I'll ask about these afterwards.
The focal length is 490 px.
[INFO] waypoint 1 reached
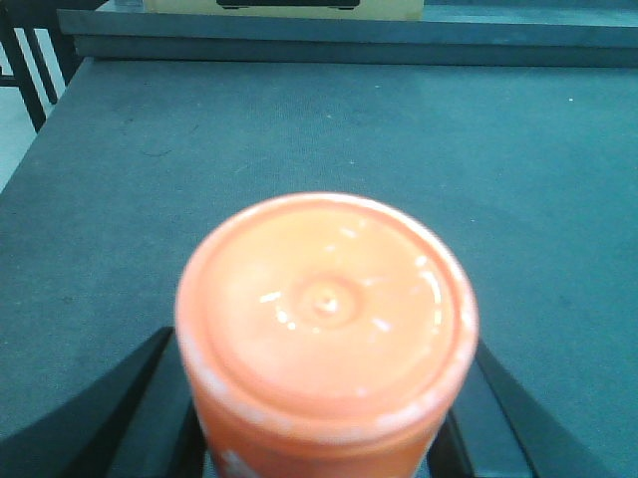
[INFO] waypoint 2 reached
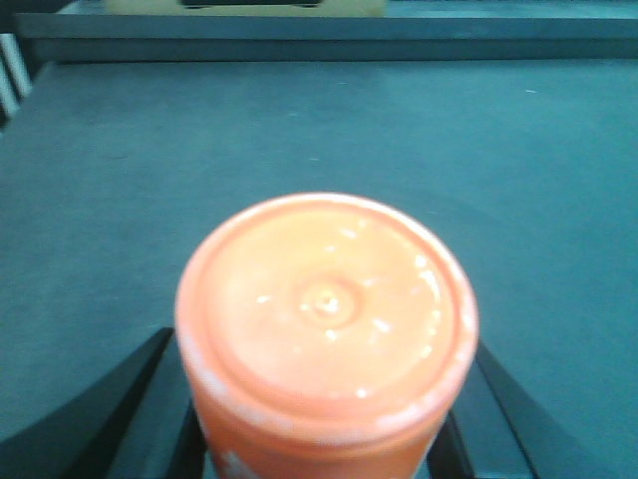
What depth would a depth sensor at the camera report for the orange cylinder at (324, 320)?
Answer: 8.7 cm.
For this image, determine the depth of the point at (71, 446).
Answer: 7.2 cm.
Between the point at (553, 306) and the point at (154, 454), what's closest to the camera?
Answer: The point at (154, 454).
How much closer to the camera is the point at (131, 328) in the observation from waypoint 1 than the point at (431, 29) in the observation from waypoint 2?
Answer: 38.6 cm.
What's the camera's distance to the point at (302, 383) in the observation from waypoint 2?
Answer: 7.8 cm.
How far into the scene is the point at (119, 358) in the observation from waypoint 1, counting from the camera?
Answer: 41.7 cm.
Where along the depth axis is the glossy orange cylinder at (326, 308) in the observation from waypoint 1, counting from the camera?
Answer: 8.5 cm.
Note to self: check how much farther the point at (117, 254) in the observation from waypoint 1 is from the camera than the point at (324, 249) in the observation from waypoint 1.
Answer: 41.5 cm.
